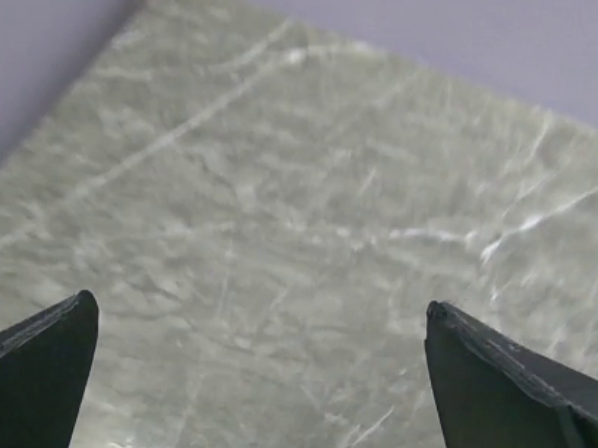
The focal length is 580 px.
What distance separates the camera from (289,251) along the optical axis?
369 millimetres

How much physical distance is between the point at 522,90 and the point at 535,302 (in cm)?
18.7

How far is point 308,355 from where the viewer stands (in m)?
0.333

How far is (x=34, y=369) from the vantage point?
111mm

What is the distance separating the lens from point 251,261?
1.187ft

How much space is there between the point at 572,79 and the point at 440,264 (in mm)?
194

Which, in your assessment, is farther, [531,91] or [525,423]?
[531,91]

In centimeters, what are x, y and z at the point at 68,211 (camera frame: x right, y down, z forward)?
(-14.9, -0.8, 36.5)

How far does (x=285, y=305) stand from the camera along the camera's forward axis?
34.8cm

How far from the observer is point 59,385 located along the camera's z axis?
123 mm

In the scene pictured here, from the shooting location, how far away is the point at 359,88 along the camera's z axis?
0.458 m

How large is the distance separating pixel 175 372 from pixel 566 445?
270 mm

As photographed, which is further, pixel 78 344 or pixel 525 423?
pixel 78 344

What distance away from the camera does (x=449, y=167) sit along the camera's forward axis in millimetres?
425

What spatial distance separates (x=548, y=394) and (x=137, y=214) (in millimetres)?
320

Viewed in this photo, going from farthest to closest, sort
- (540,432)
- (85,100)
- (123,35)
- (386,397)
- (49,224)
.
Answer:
1. (123,35)
2. (85,100)
3. (49,224)
4. (386,397)
5. (540,432)

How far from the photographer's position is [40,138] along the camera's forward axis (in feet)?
1.289

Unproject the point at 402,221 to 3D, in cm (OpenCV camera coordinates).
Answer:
(7.0, -0.1, 39.3)

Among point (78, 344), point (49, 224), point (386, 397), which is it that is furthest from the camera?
point (49, 224)

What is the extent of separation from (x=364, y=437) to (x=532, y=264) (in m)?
0.169

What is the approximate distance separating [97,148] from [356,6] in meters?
0.234

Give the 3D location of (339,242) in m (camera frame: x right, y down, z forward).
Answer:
(0.026, 0.012, 0.378)

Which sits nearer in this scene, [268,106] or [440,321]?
[440,321]
